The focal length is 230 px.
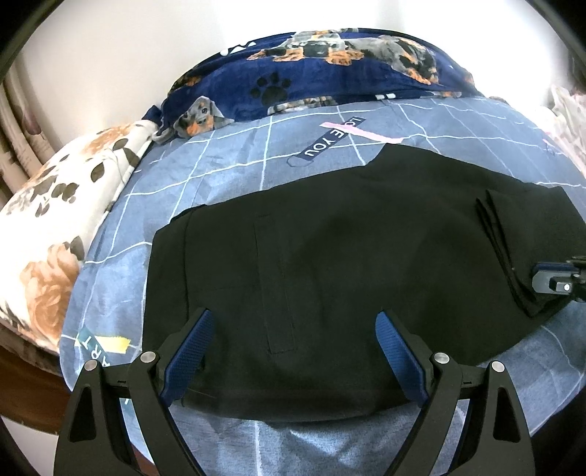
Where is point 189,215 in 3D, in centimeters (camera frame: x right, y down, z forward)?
(-10.2, -3.1, 20.3)

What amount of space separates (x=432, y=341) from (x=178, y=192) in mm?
341

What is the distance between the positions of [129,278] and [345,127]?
1.185ft

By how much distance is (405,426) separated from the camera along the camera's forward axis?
9.1 cm

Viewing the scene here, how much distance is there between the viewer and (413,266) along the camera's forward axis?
15.1 cm

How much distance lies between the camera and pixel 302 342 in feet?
0.45

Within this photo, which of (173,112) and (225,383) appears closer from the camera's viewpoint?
(225,383)

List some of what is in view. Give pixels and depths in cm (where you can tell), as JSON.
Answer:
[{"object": "navy dog-print blanket", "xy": [330, 81], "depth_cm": 33.4}, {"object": "blue checked bed sheet", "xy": [227, 172], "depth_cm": 29.0}, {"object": "floral pillow", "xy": [62, 227]}, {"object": "black pants", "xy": [330, 264], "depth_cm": 16.2}]

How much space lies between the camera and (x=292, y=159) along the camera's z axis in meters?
0.28

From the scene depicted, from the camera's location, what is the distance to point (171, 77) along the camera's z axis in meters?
0.41

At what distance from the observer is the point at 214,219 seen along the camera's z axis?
0.638 feet

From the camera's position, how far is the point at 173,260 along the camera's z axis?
0.18 meters

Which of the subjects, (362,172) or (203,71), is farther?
(203,71)

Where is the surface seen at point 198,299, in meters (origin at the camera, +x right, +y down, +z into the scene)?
(-0.074, 0.040, 0.160)

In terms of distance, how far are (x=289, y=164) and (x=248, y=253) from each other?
0.496ft

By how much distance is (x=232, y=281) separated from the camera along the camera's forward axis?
0.16 metres

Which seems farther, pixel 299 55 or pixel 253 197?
pixel 299 55

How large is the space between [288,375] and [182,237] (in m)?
0.15
